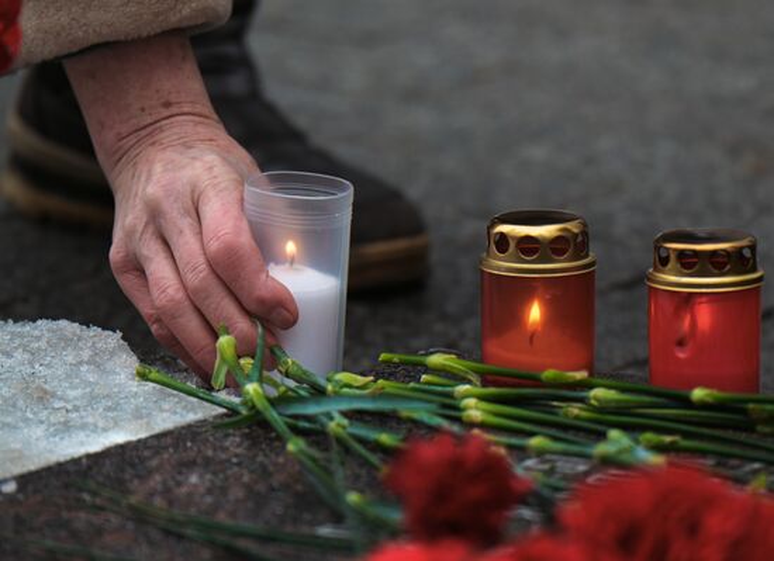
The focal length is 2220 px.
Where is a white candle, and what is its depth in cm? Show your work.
Location: (311, 317)
Edge pixels: (301, 266), (322, 376)
Span in pixels = √((322 - 301)² + (376 - 266)²) = 112 px
Real span ≈ 6.1 cm
Depth = focal length · real span / span in pixels = 2220 · 6.1 / 112 = 120.9 cm
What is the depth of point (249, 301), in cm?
118.8
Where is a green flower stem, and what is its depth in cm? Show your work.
Location: (531, 376)
Edge pixels: (382, 356), (688, 395)
Span in pixels = √((688 - 382)² + (395 - 356)²) = 308 px
Real span ≈ 15.7 cm
Depth = focal length · real span / span in pixels = 2220 · 15.7 / 308 = 113.2 cm
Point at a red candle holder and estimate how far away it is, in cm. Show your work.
Location: (538, 293)
Edge pixels: (536, 371), (538, 210)
Span in pixels = √((538 - 536)² + (371 - 210)²) = 161 px
Real span ≈ 8.5 cm
Depth = focal length · real span / span in pixels = 2220 · 8.5 / 161 = 117.2 cm
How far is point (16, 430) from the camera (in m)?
1.128
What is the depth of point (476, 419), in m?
1.096
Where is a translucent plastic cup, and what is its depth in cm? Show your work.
Location: (306, 256)
Edge pixels: (290, 172), (327, 373)
Span in pixels = √((327 - 290)² + (373 - 172)²) = 204 px
Real span ≈ 11.2 cm
Depth = focal length · real span / span in pixels = 2220 · 11.2 / 204 = 121.9 cm
